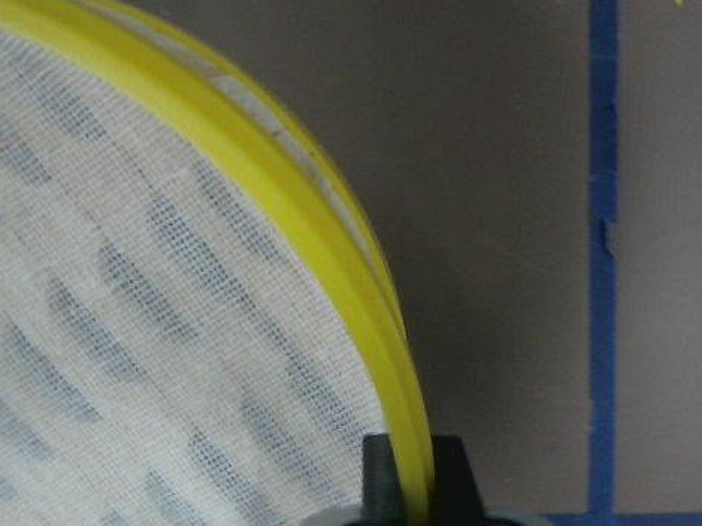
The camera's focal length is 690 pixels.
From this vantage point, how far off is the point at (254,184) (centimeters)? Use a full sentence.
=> The point at (254,184) sits 11.6cm from the camera.
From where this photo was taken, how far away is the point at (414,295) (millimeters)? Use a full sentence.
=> Measured from the camera, the point at (414,295) is 255mm away.
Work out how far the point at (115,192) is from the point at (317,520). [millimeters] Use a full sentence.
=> A string stretched from the point at (115,192) to the point at (317,520) would measure 80mm.
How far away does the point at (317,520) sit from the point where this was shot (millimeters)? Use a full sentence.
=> The point at (317,520) sits 130mm from the camera.
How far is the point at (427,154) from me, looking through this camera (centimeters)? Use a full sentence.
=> The point at (427,154) sits 24.5cm from the camera.
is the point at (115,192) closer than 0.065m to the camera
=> no
